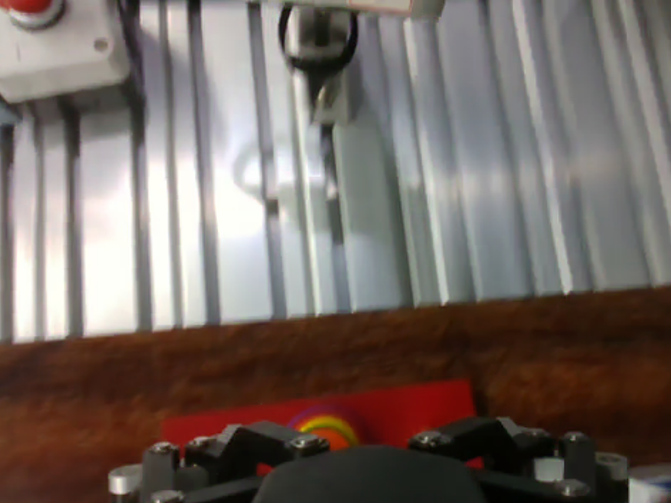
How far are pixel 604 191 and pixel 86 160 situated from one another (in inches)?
13.20

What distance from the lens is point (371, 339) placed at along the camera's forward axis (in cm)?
38.9

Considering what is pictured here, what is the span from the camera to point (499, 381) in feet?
1.26

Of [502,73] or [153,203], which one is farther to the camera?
[502,73]

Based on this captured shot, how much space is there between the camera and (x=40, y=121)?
41.7cm

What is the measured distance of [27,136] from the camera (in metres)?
0.41

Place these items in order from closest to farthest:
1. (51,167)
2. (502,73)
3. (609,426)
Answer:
(609,426) < (51,167) < (502,73)

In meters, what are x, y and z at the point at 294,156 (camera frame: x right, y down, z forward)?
(-0.027, -0.062, 0.419)

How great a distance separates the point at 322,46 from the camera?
377 mm

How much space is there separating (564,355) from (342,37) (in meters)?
0.23

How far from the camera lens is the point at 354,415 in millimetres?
371

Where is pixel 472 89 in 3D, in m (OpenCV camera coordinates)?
(0.094, -0.112, 0.437)

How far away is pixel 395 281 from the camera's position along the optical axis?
40.0 centimetres

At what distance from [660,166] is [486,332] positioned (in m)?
0.17

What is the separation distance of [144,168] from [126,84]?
0.05m

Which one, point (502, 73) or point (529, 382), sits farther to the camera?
point (502, 73)

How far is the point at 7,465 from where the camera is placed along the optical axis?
0.37 meters

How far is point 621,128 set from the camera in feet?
1.42

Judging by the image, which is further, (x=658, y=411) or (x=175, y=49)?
(x=175, y=49)

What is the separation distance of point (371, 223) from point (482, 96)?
121mm

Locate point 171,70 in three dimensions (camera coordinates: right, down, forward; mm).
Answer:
(-107, -119, 431)

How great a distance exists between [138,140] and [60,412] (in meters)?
0.17

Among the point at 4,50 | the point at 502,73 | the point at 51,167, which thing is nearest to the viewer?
the point at 4,50
